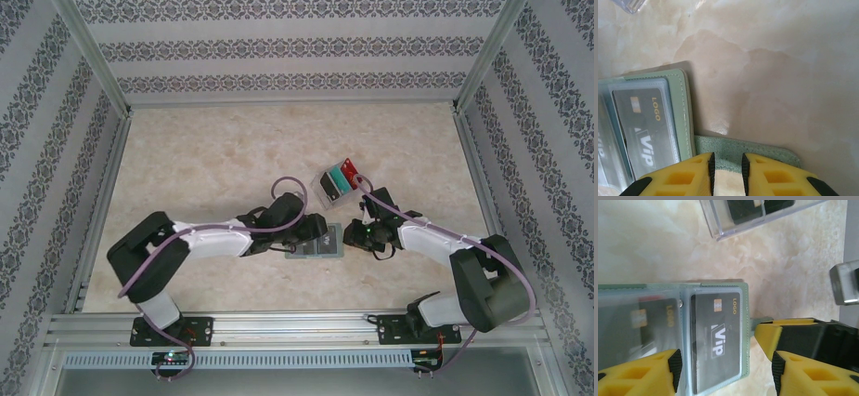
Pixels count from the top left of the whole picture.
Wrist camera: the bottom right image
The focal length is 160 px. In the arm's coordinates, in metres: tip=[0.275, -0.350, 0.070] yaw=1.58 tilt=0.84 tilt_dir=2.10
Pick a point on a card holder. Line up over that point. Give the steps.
Card holder: pixel (684, 335)
Where the gripper would land: (686, 339)
Offset right in the picture ~ -0.002 m
Offset up in the picture ~ 0.003 m
Picture right, in the arm's axes = (cos(yaw), sin(yaw)) = (cos(1.58), sin(1.58)) = (-0.009, 1.000)
Picture up, in the arm's axes = (-sin(yaw), cos(yaw)) = (-1.000, -0.009)
Move = offset right * picture right + offset up * picture up = -0.002 * (-0.009, 1.000) + 0.003 * (-1.000, -0.009) = (-0.003, -0.002) m
Target = tip + move = (0.275, -0.350) + (-0.003, -0.002) = (0.272, -0.352) m
Distance to move = sqrt((-0.003)**2 + (-0.002)**2) = 0.004 m
Lined up to begin with (within 0.02 m)? 0.004 < 0.02, so yes
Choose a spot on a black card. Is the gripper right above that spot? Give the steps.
Black card: pixel (716, 343)
Where the gripper would land: (686, 339)
Offset right in the picture ~ 0.031 m
Offset up in the picture ~ -0.010 m
Picture right, in the arm's axes = (cos(yaw), sin(yaw)) = (cos(1.58), sin(1.58)) = (-0.009, 1.000)
Picture up, in the arm's axes = (-sin(yaw), cos(yaw)) = (-1.000, -0.009)
Move = offset right * picture right + offset up * picture up = 0.031 * (-0.009, 1.000) + (-0.010) * (-1.000, -0.009) = (0.010, 0.031) m
Target = tip + move = (0.275, -0.350) + (0.010, 0.031) = (0.285, -0.319) m
Distance to move = sqrt(0.010**2 + 0.031**2) = 0.033 m
Lined up (within 0.02 m)? 0.033 >= 0.02, so no
